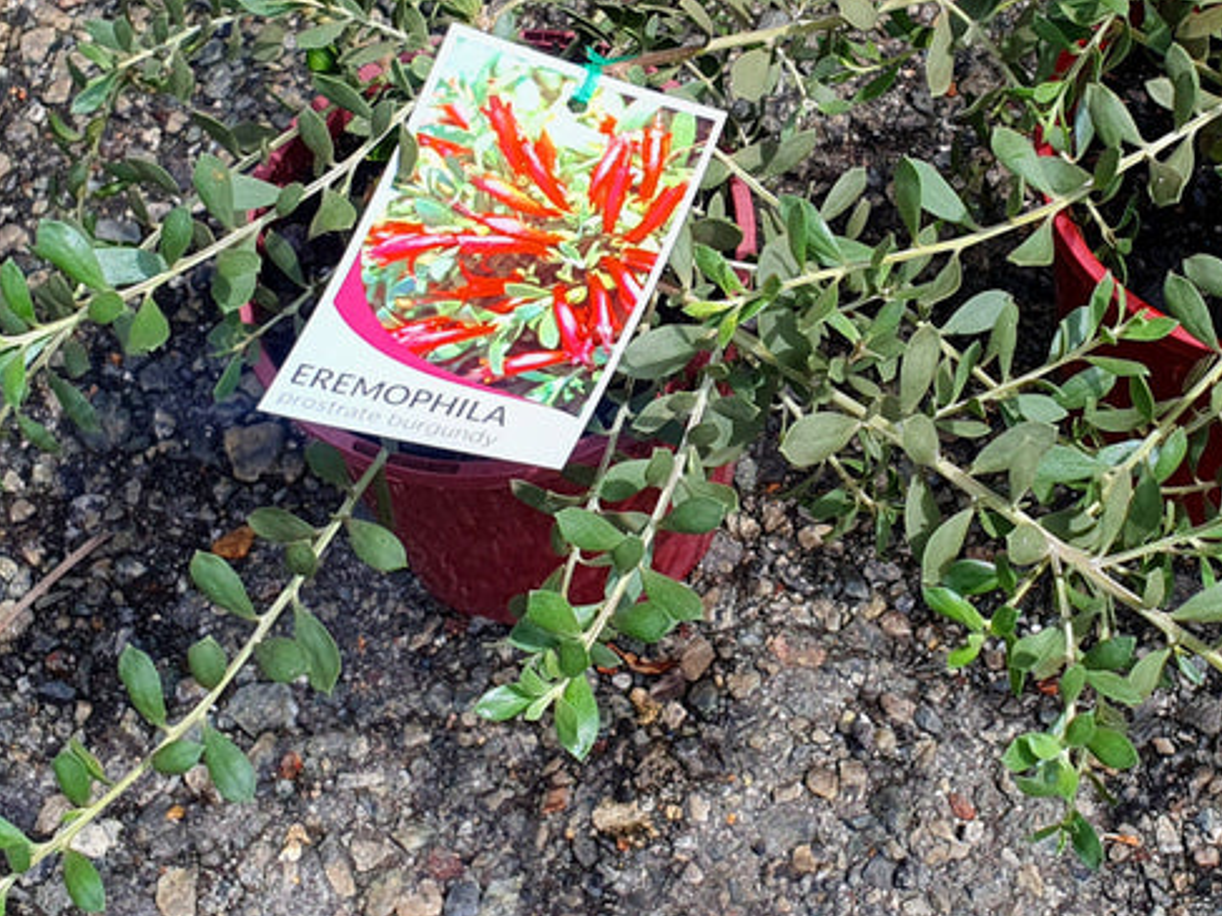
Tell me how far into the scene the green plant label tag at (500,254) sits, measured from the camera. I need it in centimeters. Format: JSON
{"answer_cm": 67.7}
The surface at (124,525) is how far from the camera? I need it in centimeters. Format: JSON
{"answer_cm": 84.7}
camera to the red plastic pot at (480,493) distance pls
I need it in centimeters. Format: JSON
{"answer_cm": 73.8}
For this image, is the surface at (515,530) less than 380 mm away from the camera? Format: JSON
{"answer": false}
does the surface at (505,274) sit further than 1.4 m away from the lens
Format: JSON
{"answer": false}
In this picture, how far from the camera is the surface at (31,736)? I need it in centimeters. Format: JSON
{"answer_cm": 80.4}
